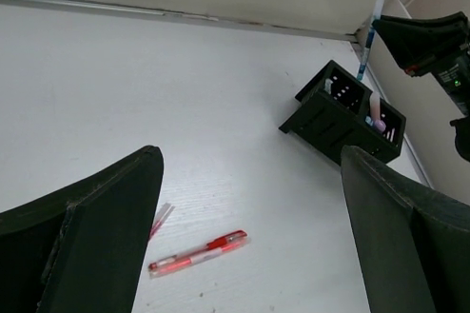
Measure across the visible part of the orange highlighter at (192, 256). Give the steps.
Actual size ≈ 14.9 cm
Edge pixels: (149, 272), (246, 236)
Size in the image = √((246 - 149)² + (272 - 236)²) = 103 px
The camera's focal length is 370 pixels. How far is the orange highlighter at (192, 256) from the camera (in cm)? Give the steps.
Distance = focal length × actual size / size in the image = 370 × 14.9 / 103 = 53.5 cm
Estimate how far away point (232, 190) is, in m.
0.60
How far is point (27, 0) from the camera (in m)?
0.60
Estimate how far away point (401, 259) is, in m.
0.09
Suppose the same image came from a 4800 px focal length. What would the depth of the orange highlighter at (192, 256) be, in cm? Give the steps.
Distance = focal length × actual size / size in the image = 4800 × 14.9 / 103 = 694.4 cm
